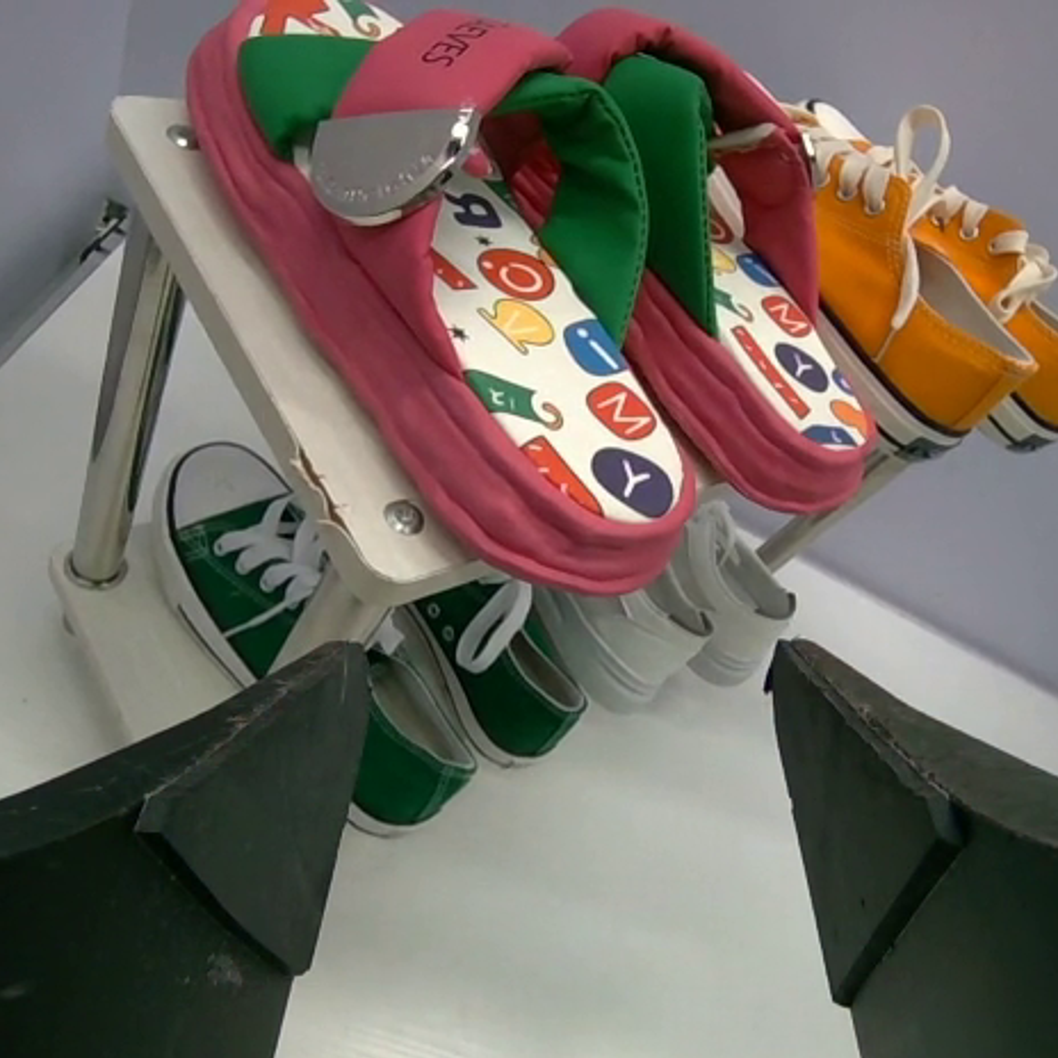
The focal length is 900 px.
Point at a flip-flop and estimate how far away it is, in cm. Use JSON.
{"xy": [468, 324], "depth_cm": 25.2}
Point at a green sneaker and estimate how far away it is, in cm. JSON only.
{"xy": [514, 701], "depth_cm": 51.3}
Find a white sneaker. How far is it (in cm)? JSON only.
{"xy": [717, 568], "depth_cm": 62.7}
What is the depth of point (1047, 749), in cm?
97.0
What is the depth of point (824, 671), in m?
0.124
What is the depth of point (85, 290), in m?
0.653
